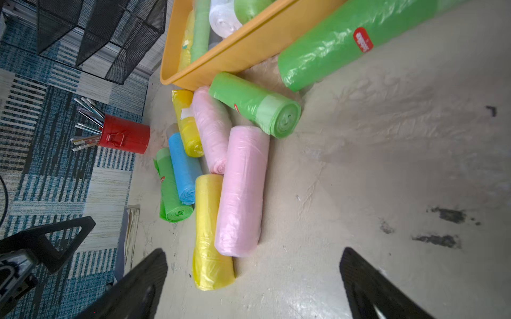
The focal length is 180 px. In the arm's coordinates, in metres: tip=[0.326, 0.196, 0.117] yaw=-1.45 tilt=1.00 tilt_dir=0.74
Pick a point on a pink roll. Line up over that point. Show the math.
Pink roll: pixel (240, 191)
Spot straight below the gripper: (328, 242)
Gap right in the picture: about -0.074 m
Gap up in the picture: about 0.046 m
Picture right, in the arm's axes = (cos(yaw), sin(yaw)) = (cos(-1.45), sin(-1.45)) = (0.121, -0.993)
Picture up, in the arm's axes = (-sin(yaw), cos(yaw)) = (0.993, 0.121)
Move = gap right * picture right + gap up * picture up = -0.074 * (0.121, -0.993) + 0.046 * (0.993, 0.121) = (0.037, 0.079) m
New position = tip + move = (0.326, 0.196) + (0.037, 0.079) = (0.363, 0.275) m
Length of the move = sqrt(0.037^2 + 0.079^2) = 0.087 m
Lined up already (within 0.02 m)? 0.087 >= 0.02, so no
